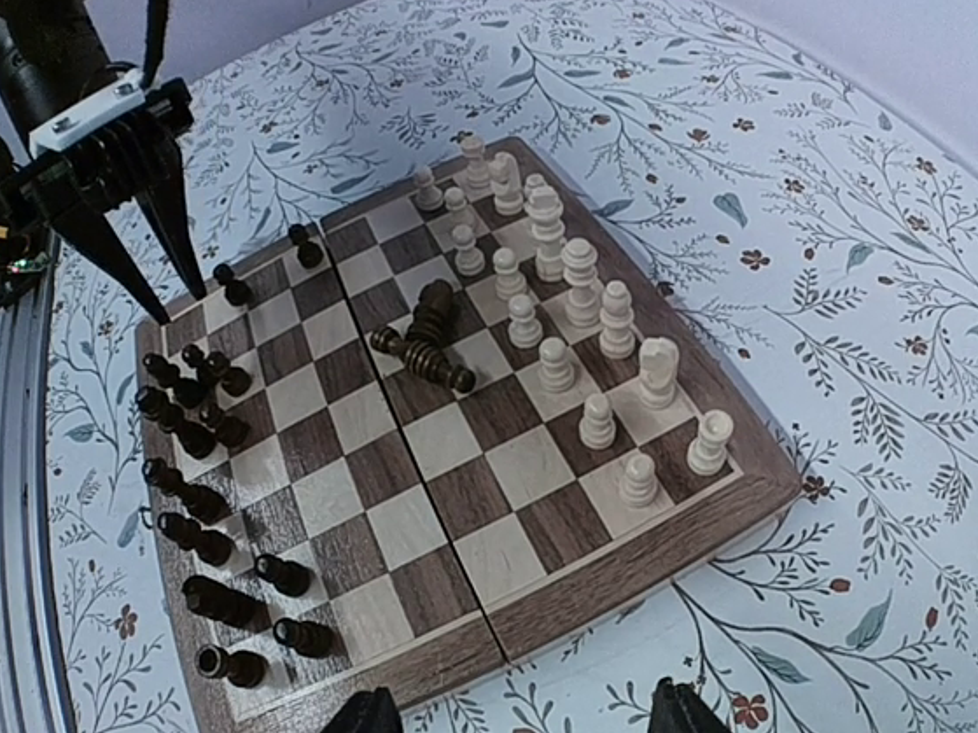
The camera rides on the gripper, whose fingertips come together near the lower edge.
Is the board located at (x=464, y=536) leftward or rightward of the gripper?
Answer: Left
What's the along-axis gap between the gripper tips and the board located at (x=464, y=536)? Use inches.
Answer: ~5.3 in
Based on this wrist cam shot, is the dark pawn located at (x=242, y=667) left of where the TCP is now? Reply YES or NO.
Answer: YES
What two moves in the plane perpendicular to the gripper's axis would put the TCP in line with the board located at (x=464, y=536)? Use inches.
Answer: Left: 0.8 in, down: 2.5 in
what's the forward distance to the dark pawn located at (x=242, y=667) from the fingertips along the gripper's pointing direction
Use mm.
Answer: ~86 mm
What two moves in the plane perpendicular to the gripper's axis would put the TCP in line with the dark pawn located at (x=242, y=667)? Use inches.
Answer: Left: 4.4 in, down: 3.9 in
